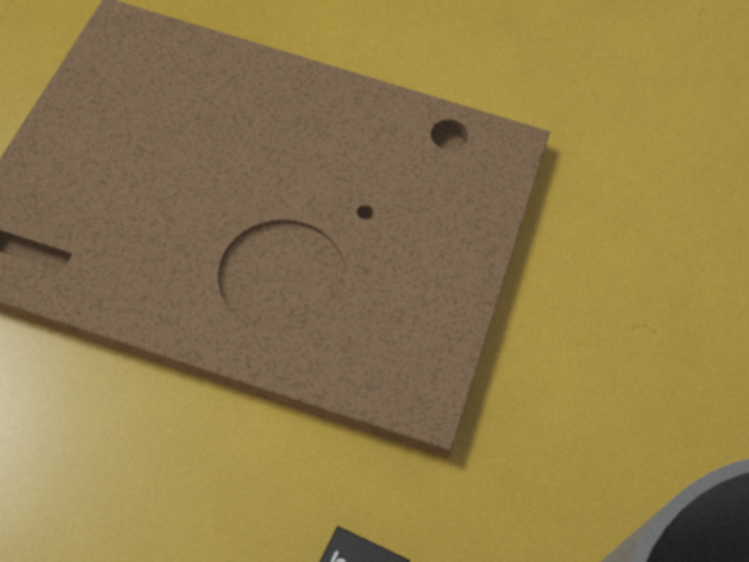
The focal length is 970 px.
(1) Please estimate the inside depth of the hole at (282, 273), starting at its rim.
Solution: 3 mm
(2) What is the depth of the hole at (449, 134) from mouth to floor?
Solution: 9 mm
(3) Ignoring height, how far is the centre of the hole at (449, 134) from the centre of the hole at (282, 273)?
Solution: 93 mm
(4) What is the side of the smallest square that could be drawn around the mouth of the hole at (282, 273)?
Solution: 47 mm
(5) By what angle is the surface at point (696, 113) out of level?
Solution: 0°
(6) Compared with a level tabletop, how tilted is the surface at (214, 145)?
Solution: 0°
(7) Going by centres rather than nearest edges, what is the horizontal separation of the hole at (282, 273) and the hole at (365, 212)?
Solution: 41 mm
